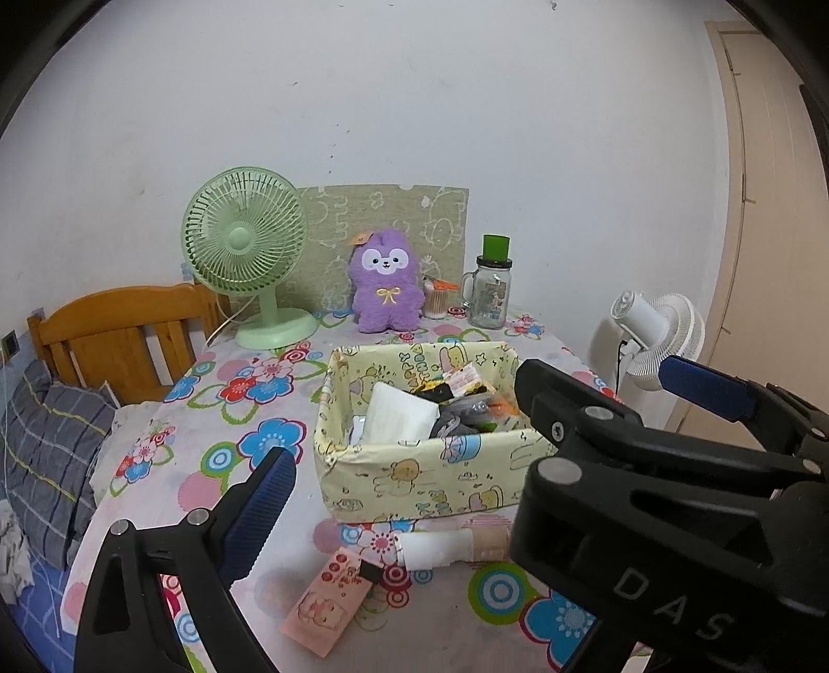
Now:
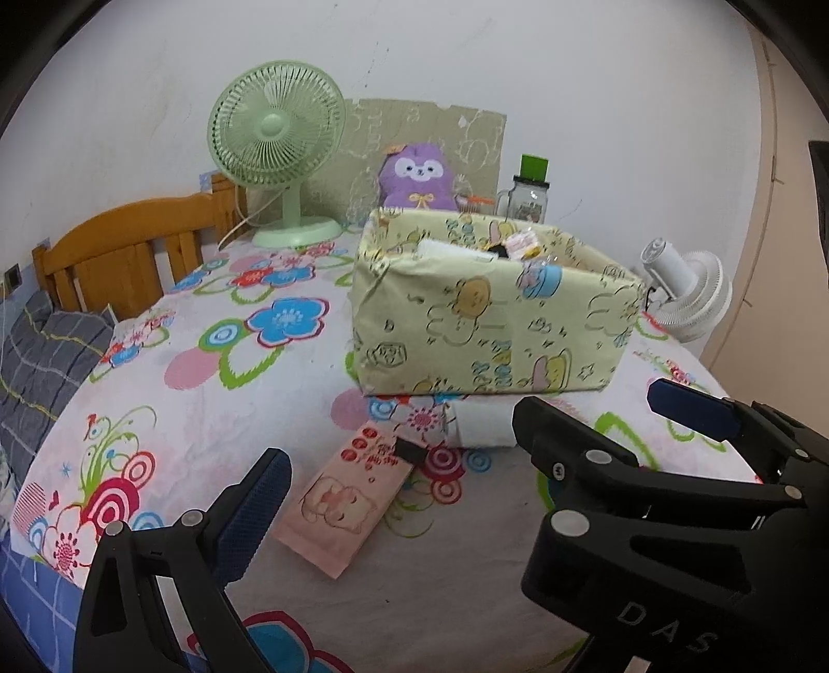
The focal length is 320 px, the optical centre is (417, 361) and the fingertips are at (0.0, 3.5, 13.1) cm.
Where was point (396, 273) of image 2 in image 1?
[343, 463]
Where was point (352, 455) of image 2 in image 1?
[329, 576]
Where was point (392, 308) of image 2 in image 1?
[346, 481]
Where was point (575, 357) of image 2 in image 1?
[506, 488]
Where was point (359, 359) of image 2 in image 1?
[328, 505]
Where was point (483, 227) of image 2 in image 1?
[434, 354]
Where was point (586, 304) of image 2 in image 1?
[508, 455]
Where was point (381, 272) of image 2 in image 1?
[331, 463]
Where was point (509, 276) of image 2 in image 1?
[433, 454]
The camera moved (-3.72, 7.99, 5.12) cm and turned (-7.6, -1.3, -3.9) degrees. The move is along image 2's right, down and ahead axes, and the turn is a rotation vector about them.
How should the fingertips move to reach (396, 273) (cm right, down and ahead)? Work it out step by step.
Same point in image 1: (343, 463)
Lens distortion: small
With the camera's turn undone = (343, 463) rotated by (7.6, 1.3, 3.9) degrees = (348, 413)
Parallax in y = 413 − 273 = 140 px
Pixels from centre = 413 − 361 = 52 px
Depth = (focal length × move down − pixels from centre × move ahead) ÷ parallax = (320 × 7.99 − 52 × 5.12) ÷ 140 = (2556.8 − 266.24) ÷ 140 = 2290.56 ÷ 140 = 16.4 cm
Right of the camera ≈ -1.2 cm
Down from the camera ≈ -4.7 cm
From the fingertips = (right, down, depth) − fingertips = (-1.2, -4.7, 16.4) − (0.0, 3.5, 13.1) = (-1.2, -8.2, 3.3) cm
If I closed now, would that point be between the fingertips? no
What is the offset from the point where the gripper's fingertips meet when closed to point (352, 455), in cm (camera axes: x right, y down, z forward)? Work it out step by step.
Same point in image 1: (329, 576)
Lens distortion: too large to triangulate
Estimated depth ≈ 16.4 cm
Right of the camera ≈ -3.5 cm
Down from the camera ≈ 5.0 cm
From the fingertips = (right, down, depth) − fingertips = (-3.5, 5.0, 16.4) − (0.0, 3.5, 13.1) = (-3.5, 1.5, 3.3) cm
If I closed now, would that point be between the fingertips? no
